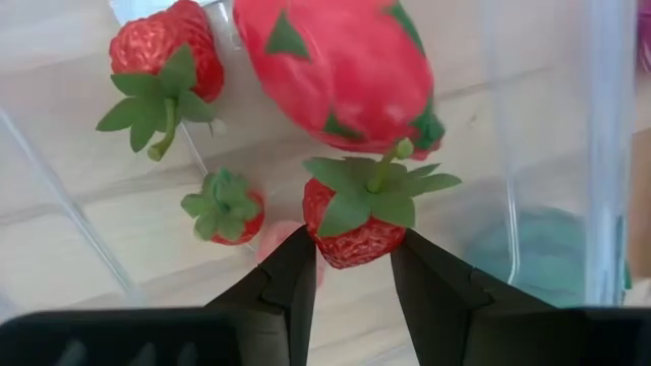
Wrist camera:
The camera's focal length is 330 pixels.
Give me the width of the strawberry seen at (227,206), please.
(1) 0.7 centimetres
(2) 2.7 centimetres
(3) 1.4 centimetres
2
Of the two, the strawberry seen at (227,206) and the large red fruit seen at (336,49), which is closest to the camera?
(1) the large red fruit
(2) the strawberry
1
